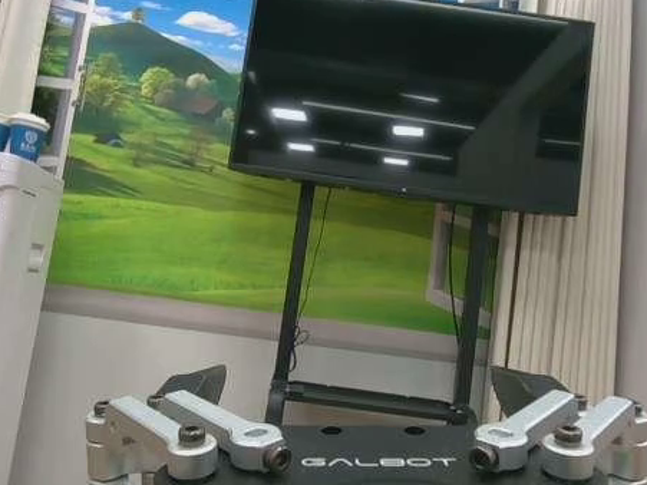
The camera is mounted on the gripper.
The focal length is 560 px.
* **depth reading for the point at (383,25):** 1.55 metres.
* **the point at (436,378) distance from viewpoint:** 1.71 metres.
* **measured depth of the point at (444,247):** 1.76 metres.
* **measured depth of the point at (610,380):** 1.58 metres.
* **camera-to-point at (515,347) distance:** 1.59 metres.
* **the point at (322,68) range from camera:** 1.54 metres.
